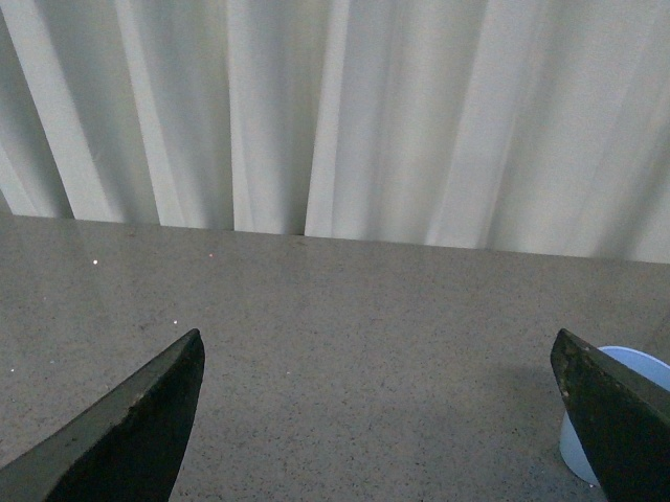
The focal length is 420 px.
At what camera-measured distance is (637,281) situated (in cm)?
61.0

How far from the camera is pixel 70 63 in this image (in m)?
0.587

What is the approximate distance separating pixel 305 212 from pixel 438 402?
0.399 metres

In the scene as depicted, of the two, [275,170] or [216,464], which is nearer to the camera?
[216,464]

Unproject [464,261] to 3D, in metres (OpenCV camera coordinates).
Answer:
(0.202, 0.007, 0.650)

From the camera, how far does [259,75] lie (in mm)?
560

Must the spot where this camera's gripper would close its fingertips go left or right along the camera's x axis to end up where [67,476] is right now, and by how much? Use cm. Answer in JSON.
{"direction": "left", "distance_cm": 4.6}

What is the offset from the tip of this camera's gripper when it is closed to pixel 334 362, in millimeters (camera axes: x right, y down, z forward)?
(-9, 95, 361)

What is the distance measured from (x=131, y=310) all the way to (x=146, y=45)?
0.347 metres

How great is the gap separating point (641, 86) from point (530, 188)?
0.177 m

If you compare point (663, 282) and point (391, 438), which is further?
point (663, 282)

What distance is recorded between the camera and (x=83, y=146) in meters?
0.651

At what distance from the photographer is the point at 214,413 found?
40.1cm

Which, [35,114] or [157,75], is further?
[35,114]

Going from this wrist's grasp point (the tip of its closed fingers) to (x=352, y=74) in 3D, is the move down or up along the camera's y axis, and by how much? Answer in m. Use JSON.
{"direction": "up", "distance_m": 0.262}

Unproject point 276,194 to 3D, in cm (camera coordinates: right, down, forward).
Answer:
(-9.2, -10.1, 66.9)

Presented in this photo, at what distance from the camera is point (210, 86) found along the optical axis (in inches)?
23.88

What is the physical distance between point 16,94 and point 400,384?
70.4 cm

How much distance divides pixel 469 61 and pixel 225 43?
32.7 cm

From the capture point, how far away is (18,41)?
1.867 feet

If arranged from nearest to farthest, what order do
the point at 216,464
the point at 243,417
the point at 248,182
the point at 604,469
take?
the point at 604,469 < the point at 216,464 < the point at 243,417 < the point at 248,182

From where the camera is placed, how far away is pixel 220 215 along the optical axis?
2.421 feet

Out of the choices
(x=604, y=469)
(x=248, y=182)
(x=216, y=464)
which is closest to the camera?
(x=604, y=469)

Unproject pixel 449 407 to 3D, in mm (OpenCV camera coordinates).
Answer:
(114, 149, 413)

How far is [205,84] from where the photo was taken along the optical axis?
606mm

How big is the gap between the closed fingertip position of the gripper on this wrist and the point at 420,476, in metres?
0.306

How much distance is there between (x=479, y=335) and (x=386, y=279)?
154 millimetres
